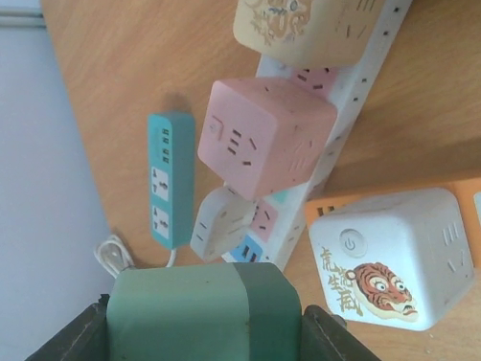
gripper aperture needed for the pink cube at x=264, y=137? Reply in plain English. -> From the image, the width of the pink cube at x=264, y=137 is estimated at 3in.
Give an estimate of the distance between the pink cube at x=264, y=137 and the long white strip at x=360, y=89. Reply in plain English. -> In the real scene, the pink cube at x=264, y=137 and the long white strip are separated by 3in, point to point.
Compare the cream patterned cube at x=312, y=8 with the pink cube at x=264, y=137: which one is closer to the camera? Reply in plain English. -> Between the cream patterned cube at x=312, y=8 and the pink cube at x=264, y=137, the one more in the foreground is the cream patterned cube.
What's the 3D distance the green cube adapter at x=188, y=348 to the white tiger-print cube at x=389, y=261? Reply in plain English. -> The distance from the green cube adapter to the white tiger-print cube at x=389, y=261 is 5in.
